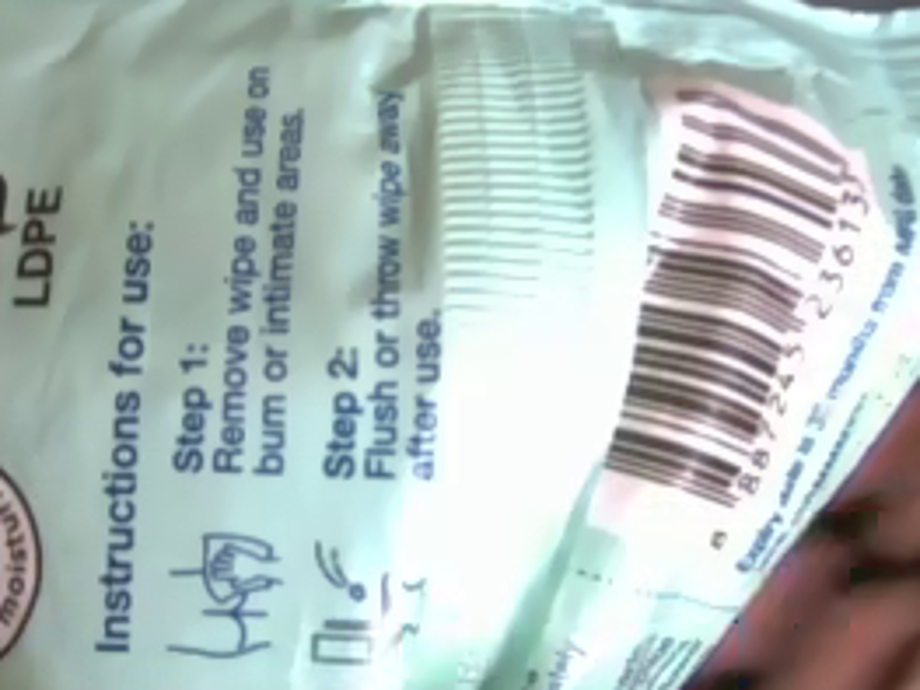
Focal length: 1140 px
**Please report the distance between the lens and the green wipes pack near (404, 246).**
7.9 centimeters

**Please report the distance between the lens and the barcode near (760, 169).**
8.6 centimeters

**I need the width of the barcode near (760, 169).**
1.3 centimeters

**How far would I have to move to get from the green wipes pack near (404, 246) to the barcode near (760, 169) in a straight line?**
3.0 centimeters

